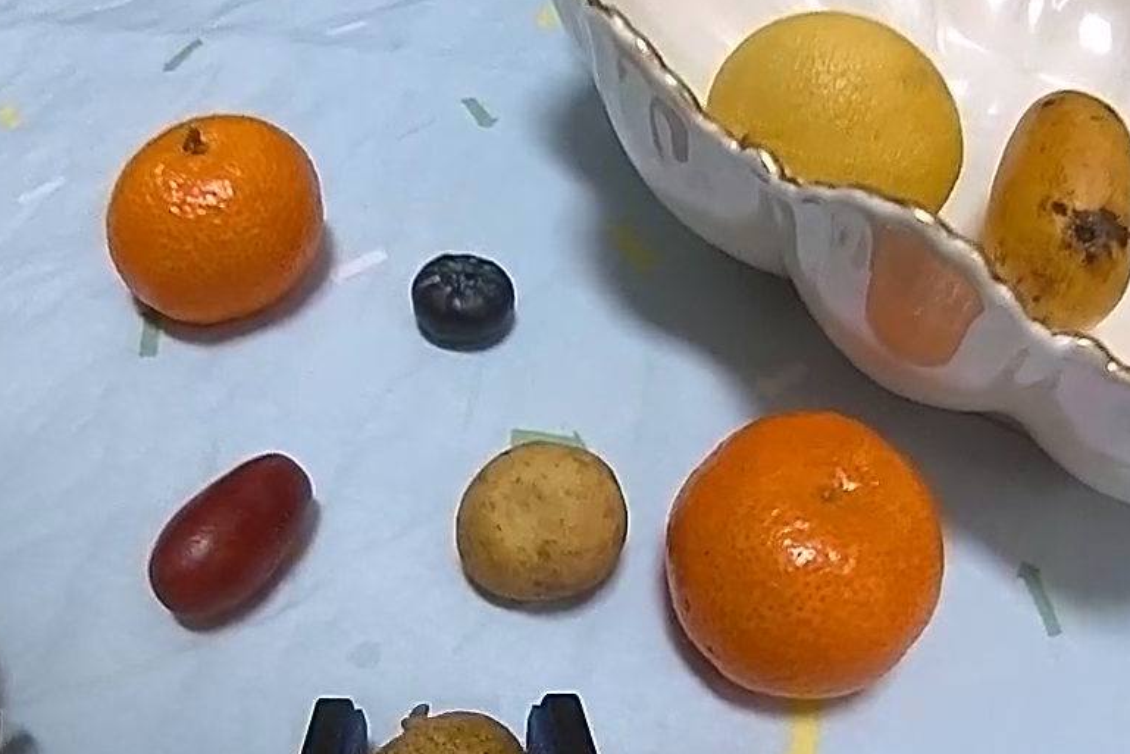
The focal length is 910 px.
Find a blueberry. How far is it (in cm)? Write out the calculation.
Location: (459, 293)
Edges: (412, 301), (513, 301)
Size in the image = 513 - 412 = 101 px
Physical size ≈ 2.0 cm
Depth = focal length * physical size / size in the image = 910 * 2.0 / 101 = 18.0 cm
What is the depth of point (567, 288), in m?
0.194
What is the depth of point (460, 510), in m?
0.147
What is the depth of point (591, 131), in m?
0.229
